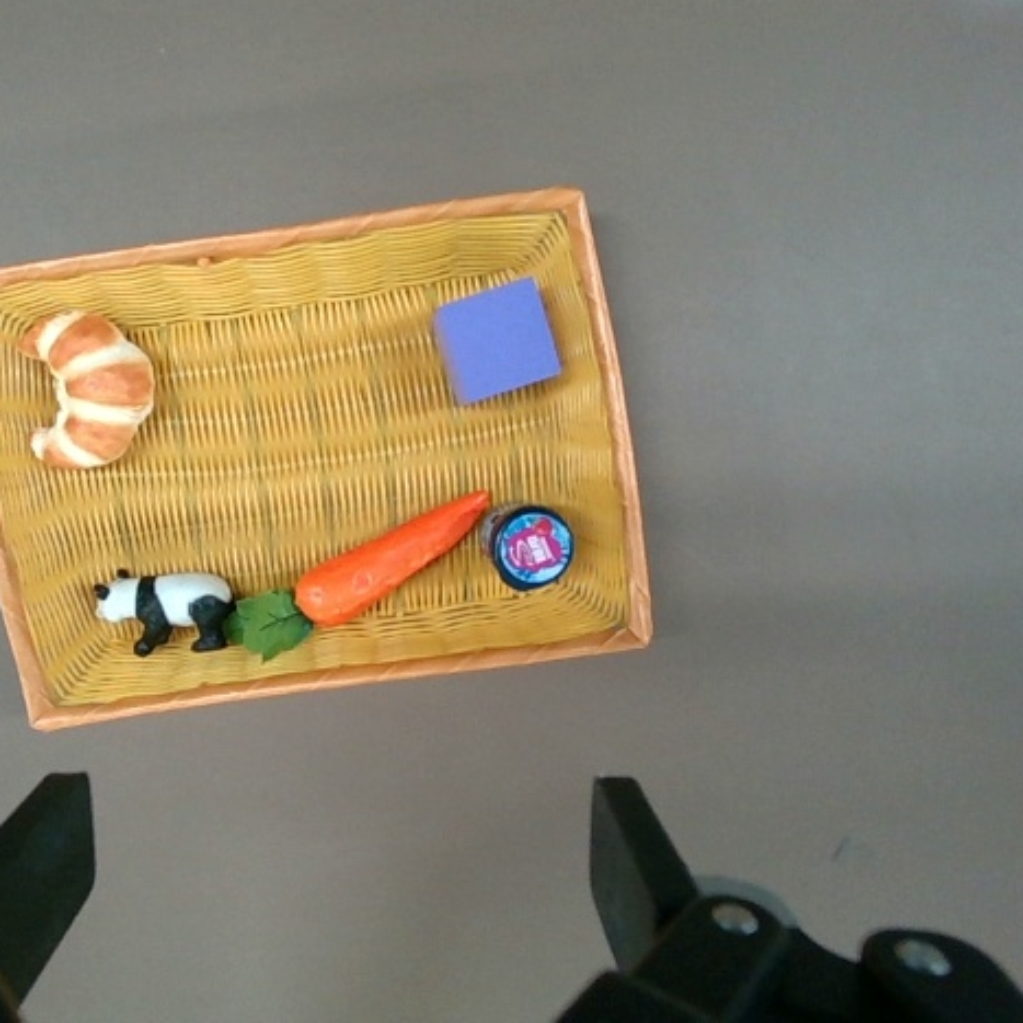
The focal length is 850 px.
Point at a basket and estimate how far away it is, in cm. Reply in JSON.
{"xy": [307, 426], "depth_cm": 57.2}
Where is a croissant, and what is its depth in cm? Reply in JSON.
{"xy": [104, 375], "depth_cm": 52.1}
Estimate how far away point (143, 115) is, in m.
0.559
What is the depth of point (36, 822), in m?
0.131
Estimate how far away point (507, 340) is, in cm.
50.5
